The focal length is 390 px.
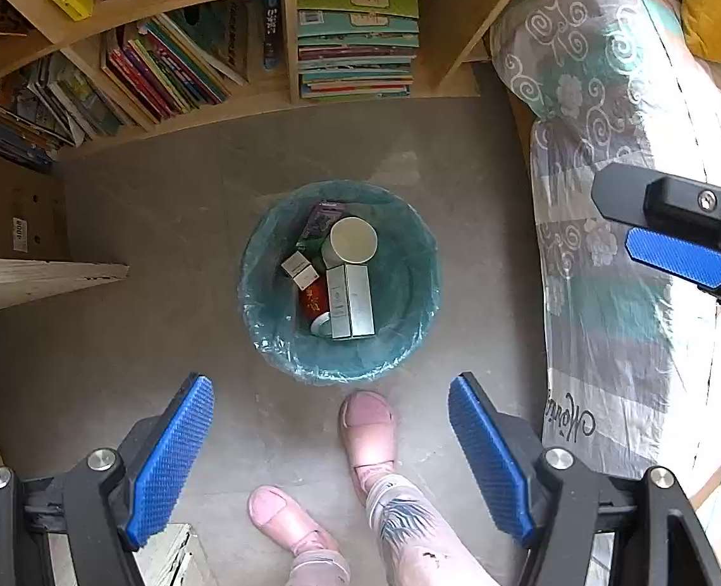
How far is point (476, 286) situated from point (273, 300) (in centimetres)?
44.2

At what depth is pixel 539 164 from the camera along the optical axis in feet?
1.92

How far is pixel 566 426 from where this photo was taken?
619 mm

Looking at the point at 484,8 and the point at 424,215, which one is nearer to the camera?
the point at 484,8

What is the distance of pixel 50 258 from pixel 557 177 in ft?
2.94

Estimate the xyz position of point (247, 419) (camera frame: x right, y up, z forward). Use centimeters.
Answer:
(-21.6, -24.8, 70.8)

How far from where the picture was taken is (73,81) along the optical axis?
403mm

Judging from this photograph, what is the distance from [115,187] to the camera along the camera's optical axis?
64.7 centimetres

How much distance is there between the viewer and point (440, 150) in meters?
0.76

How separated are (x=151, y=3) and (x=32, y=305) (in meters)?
0.67

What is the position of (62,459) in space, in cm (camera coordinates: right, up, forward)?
(-66.0, -38.4, 62.6)

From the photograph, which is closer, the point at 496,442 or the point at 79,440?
the point at 496,442

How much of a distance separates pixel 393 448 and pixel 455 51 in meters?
0.75

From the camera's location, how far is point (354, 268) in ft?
1.93

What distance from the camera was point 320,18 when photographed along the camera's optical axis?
472 mm

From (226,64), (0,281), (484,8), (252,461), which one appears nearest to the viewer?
(0,281)

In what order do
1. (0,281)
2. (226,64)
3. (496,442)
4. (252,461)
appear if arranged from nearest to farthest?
(496,442)
(0,281)
(226,64)
(252,461)

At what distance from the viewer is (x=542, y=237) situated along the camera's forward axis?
623mm

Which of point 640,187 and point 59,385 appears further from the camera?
point 59,385

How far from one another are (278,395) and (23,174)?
64.7 cm

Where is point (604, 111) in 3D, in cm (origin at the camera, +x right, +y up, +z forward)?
(33.1, 23.7, 40.4)

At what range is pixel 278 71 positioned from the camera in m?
0.67

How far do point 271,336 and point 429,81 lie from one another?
0.61 metres
